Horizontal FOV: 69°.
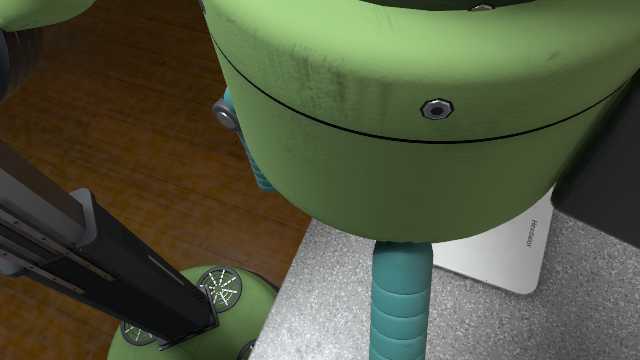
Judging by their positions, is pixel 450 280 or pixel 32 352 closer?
pixel 450 280

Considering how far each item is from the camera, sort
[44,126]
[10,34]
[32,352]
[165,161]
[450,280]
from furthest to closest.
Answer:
[44,126]
[165,161]
[32,352]
[450,280]
[10,34]

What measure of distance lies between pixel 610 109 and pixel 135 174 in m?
1.94

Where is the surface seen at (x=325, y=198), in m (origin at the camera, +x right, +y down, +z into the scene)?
(0.001, 0.004, 0.090)

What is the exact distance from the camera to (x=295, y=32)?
5.9 centimetres

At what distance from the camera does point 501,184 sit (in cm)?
7.9

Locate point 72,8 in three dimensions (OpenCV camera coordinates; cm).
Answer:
(-14.0, -9.7, 26.2)

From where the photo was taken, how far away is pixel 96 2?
2.38 m

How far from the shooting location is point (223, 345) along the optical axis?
4.128 ft

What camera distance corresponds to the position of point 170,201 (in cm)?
177.0

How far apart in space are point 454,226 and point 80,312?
1.78m

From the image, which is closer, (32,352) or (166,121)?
(32,352)

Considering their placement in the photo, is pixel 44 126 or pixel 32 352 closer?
pixel 32 352

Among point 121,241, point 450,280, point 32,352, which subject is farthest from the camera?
point 32,352

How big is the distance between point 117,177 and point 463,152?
1962 mm

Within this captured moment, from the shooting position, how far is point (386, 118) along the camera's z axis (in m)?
0.06

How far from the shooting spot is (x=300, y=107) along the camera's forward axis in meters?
0.07

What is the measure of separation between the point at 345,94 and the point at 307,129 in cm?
1.3

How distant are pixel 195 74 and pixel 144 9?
21.87 inches

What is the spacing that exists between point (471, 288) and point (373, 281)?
54.3cm

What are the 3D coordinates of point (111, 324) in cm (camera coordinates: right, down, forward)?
(-70.2, 48.7, 156.2)

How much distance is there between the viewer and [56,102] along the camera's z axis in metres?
2.08

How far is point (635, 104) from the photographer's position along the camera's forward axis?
0.07m
